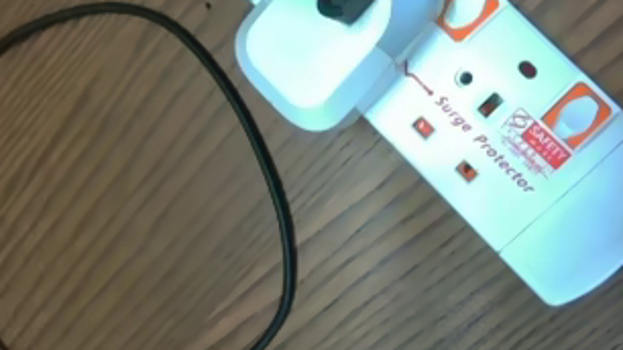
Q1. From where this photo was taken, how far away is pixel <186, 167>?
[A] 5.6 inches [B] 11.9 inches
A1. B

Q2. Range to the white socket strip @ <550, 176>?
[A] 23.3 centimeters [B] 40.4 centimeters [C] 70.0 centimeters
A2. A

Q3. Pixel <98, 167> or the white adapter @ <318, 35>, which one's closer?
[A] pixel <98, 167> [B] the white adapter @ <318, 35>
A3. B

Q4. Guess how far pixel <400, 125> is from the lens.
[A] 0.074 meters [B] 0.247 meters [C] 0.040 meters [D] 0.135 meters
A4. B

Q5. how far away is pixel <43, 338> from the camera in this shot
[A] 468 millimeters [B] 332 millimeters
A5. B

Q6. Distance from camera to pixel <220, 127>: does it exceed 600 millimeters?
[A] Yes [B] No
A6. B

